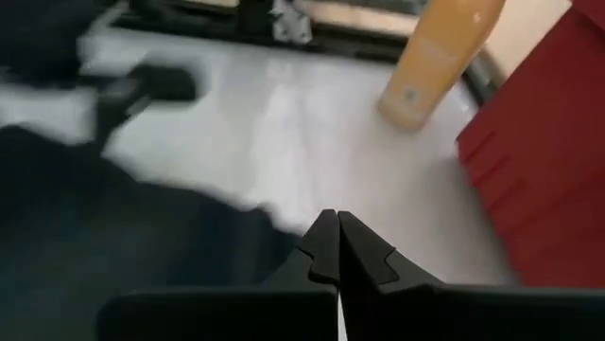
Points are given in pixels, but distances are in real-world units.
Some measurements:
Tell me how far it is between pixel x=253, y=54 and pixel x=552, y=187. I get 42.1 centimetres.
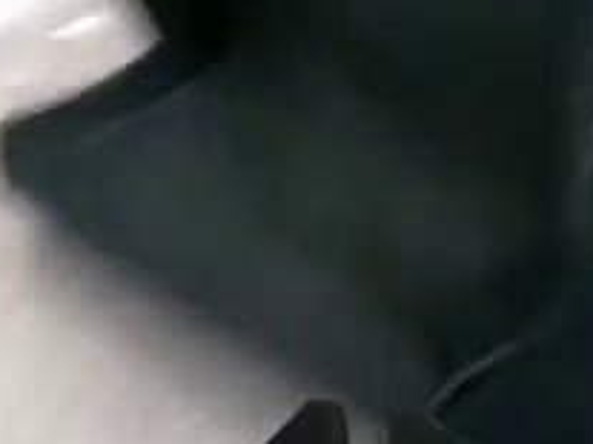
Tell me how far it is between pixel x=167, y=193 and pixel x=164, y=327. I get 4.0 centimetres.
